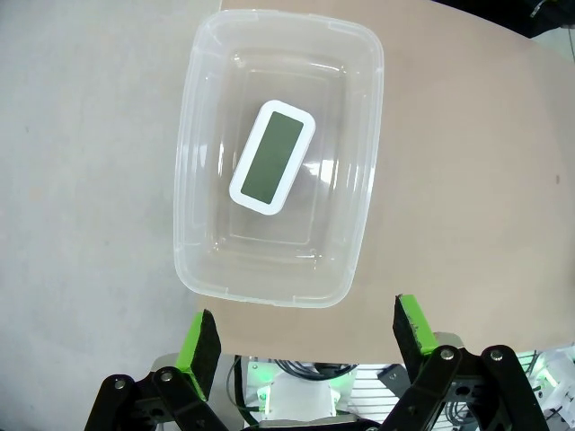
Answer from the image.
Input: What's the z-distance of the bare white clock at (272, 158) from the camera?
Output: 0.391m
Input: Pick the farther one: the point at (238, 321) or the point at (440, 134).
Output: The point at (238, 321)
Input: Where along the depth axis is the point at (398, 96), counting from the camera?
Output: 0.419m
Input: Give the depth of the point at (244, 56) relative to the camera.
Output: 0.400m
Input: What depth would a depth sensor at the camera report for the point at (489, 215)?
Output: 0.453m
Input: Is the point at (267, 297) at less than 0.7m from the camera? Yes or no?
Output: Yes
